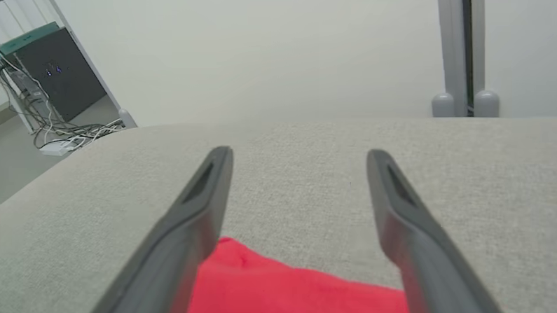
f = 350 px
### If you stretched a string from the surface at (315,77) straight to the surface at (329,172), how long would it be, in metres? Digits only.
0.437

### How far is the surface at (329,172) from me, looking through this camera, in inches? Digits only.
12.9

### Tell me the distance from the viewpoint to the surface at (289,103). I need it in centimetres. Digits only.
80.7

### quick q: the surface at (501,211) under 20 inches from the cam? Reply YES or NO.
YES

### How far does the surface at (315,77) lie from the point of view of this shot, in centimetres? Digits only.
72.2

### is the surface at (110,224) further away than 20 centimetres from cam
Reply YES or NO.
YES

